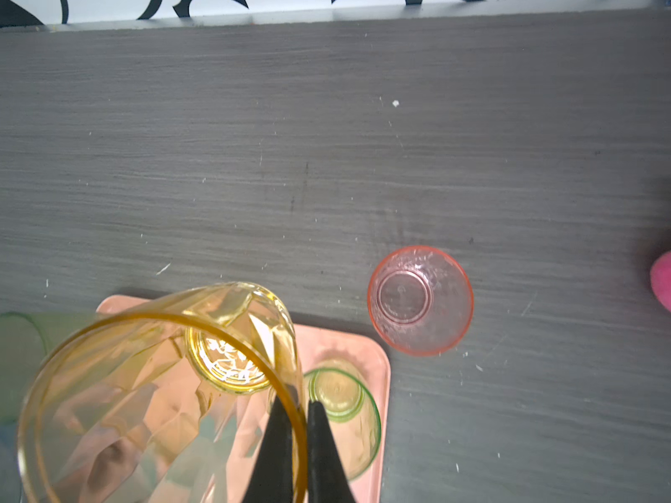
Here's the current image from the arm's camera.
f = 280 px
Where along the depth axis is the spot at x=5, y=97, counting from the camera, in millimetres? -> 416
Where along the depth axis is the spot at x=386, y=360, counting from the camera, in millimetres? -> 309
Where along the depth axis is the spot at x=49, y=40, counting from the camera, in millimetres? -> 421
